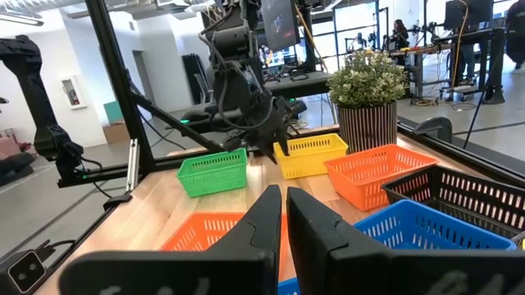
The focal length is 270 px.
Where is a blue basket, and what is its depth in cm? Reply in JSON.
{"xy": [408, 226], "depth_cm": 32.2}
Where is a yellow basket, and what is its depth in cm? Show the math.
Position in the image: (305, 164)
Endpoints: (278, 161), (345, 150)
Span in pixels = sqrt((345 - 278)**2 + (161 - 150)**2) = 68 px
Actual span ~ 13.8 cm
Distance from the camera = focal length * actual span / span in pixels = 270 * 13.8 / 68 = 54.8 cm
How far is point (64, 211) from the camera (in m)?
2.569
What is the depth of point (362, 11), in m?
3.846
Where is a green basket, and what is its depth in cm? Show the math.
Position in the image: (212, 173)
Endpoints: (179, 180), (245, 167)
Span in pixels = sqrt((245 - 179)**2 + (180 - 167)**2) = 67 px
Actual span ~ 13.7 cm
Distance from the camera = focal length * actual span / span in pixels = 270 * 13.7 / 67 = 55.2 cm
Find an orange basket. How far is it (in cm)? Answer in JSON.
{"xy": [362, 171], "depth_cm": 49.6}
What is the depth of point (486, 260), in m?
0.036
